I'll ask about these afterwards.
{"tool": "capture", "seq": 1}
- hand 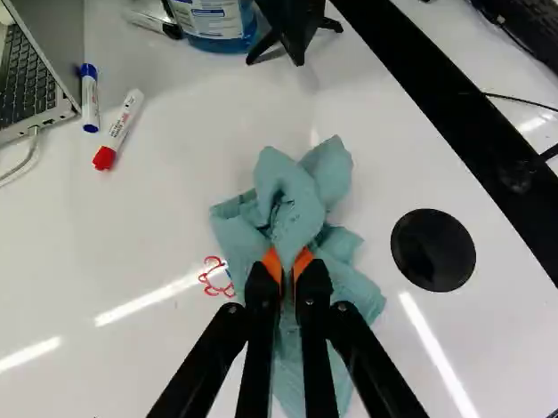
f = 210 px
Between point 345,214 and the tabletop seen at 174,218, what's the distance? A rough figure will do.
20 cm
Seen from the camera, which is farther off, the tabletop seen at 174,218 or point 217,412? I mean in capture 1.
The tabletop seen at 174,218
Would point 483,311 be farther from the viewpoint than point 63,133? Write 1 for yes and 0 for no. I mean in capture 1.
0
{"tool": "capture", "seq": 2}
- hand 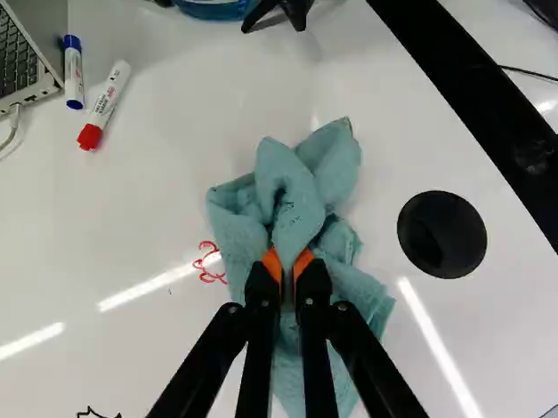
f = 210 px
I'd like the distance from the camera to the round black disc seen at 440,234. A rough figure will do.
21 cm
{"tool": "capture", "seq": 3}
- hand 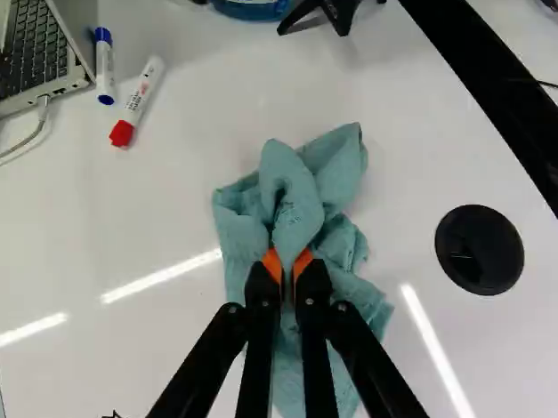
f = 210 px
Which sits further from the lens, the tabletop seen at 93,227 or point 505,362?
The tabletop seen at 93,227
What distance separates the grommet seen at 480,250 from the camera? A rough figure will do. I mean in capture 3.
20 cm
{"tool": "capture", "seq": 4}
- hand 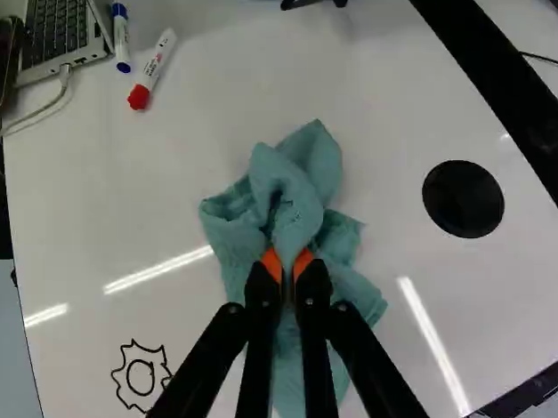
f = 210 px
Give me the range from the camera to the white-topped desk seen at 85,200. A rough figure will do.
26 cm
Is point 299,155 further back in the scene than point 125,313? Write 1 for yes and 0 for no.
0
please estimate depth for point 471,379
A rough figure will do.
18 cm
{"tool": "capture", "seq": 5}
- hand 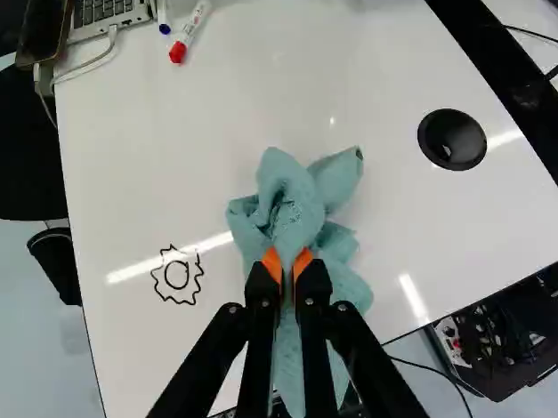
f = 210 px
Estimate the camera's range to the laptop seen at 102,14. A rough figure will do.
36 cm
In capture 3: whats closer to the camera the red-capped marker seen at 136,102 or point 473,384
Point 473,384
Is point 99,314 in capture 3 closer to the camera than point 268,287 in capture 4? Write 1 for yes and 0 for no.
0
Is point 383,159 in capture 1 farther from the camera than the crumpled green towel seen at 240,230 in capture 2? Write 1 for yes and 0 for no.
1
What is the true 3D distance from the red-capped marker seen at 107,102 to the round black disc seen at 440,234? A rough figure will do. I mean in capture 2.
40 cm
